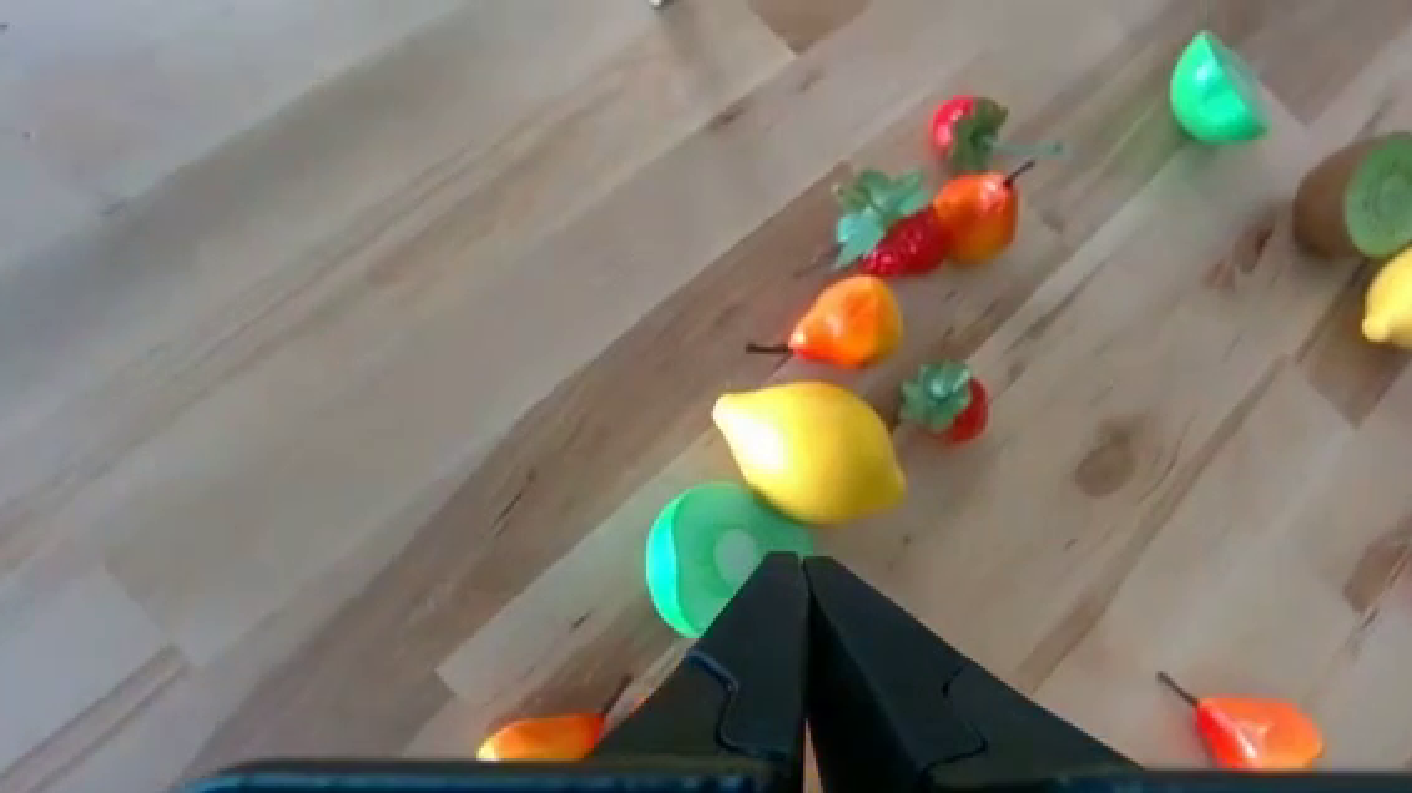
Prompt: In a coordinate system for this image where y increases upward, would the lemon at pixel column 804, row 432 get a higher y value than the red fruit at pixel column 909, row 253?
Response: No.

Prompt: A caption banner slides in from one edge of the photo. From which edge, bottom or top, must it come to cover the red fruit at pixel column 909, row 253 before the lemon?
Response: Top.

